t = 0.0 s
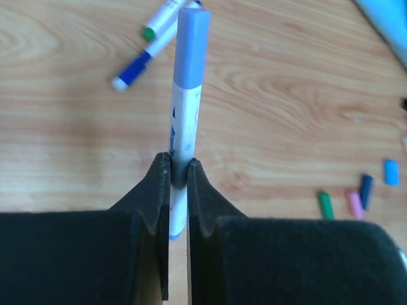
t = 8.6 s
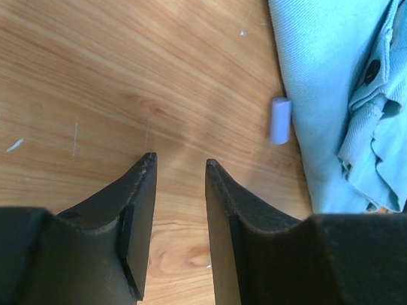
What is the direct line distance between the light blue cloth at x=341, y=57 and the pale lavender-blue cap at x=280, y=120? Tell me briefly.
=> About 2.2 inches apart.
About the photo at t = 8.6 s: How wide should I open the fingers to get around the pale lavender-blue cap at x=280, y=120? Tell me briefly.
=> Something like 0.6 inches.
